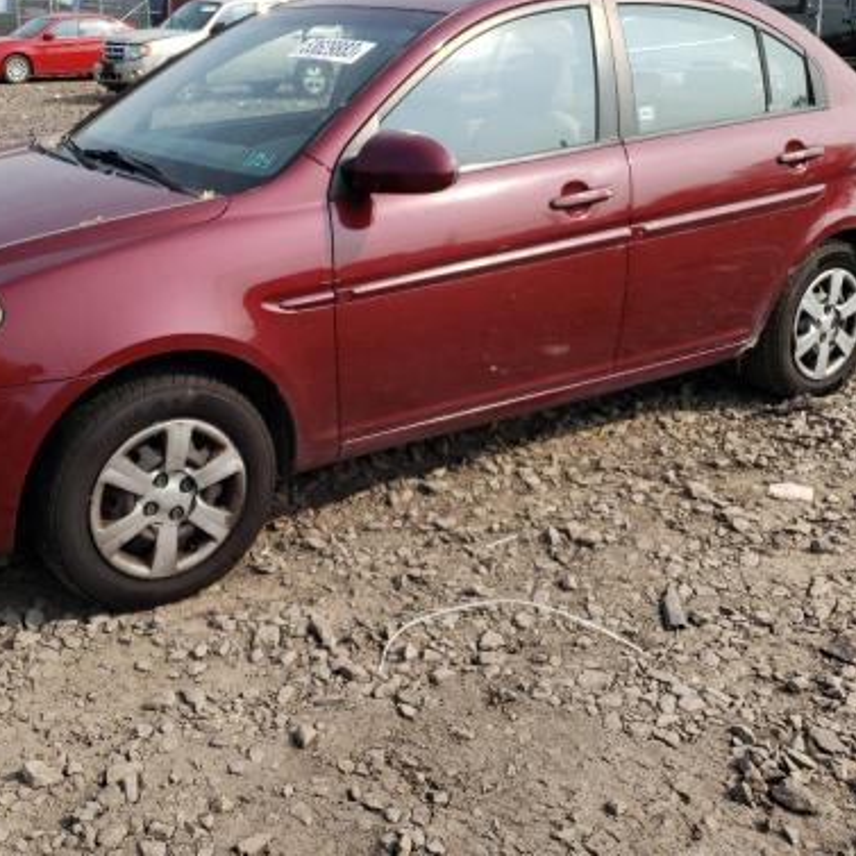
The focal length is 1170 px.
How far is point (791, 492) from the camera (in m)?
4.01
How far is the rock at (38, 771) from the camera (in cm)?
264.8
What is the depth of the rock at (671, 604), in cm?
328.9
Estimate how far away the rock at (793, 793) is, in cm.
255.7
